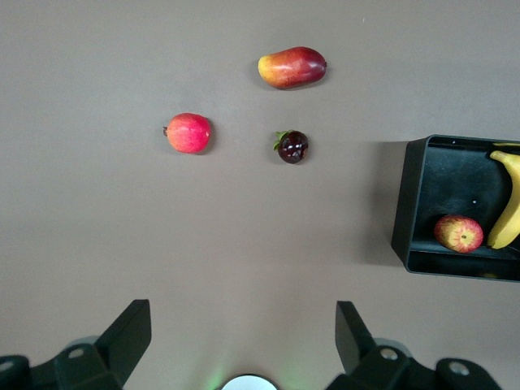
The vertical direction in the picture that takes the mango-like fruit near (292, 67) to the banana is down.
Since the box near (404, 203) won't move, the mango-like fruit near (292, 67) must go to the right in the image to meet it.
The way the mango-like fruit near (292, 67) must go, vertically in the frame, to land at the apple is down.
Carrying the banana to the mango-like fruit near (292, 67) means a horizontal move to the left in the frame.
